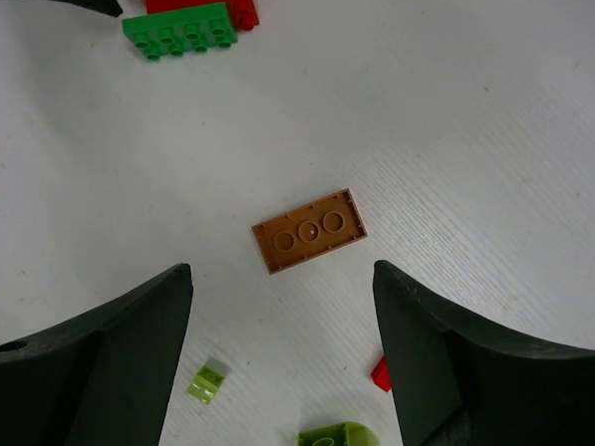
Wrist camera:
the orange plate at (308, 230) camera depth: 24.4 centimetres
the table at (493, 128) z distance from camera: 24.6 centimetres
range the orange plate at (308, 230) to the table at (493, 128): 13.3 centimetres
the surface at (499, 187) distance to camera: 24.4 centimetres
depth at the surface at (506, 198): 24.4 centimetres
